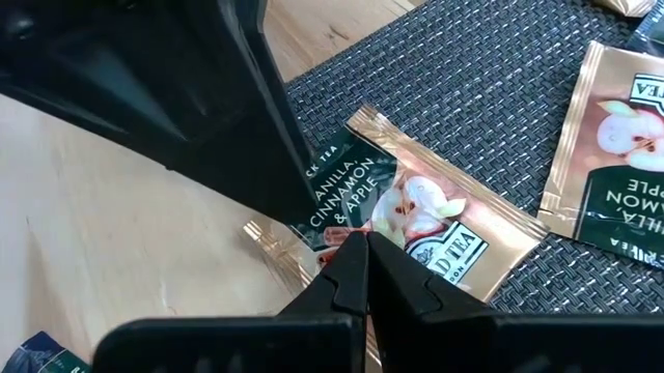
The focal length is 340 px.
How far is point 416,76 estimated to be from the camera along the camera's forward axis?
0.453 ft

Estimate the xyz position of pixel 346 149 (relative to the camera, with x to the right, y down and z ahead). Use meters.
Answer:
(0.003, -0.014, 0.128)

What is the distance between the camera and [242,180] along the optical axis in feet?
0.344

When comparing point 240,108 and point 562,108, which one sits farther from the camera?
point 562,108

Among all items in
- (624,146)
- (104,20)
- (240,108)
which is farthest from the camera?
(624,146)

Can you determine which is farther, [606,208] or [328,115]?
[328,115]

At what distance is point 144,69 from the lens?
0.075 m

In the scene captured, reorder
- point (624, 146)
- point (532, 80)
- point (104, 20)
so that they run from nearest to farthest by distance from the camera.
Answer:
point (104, 20), point (624, 146), point (532, 80)

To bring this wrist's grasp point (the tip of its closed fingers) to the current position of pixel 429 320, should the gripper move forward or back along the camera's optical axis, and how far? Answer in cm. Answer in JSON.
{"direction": "back", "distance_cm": 5.3}

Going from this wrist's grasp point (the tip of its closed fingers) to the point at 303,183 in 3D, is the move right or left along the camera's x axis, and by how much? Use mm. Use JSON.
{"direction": "left", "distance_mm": 22}

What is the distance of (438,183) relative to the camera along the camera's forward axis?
118 mm

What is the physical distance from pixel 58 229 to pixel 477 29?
19.0 centimetres

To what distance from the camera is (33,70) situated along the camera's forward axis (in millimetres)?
68

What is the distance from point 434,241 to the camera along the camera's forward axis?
0.111m

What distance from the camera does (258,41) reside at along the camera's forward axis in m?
0.083

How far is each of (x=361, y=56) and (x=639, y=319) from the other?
133mm

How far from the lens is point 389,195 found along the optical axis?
0.119 meters

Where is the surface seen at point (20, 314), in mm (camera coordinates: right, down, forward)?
(-114, 46, 121)

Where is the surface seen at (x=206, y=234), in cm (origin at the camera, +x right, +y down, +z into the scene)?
(-4.7, 1.7, 12.3)

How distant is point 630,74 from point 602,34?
28 mm

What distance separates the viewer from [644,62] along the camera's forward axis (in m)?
0.118

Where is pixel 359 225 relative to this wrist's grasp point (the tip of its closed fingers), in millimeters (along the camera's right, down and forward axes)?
(-3, -5, 8)

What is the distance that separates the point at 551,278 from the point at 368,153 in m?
0.071

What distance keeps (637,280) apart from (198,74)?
0.437 ft

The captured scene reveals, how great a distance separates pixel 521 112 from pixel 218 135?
10.7 centimetres

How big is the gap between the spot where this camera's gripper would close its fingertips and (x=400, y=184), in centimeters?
2.5
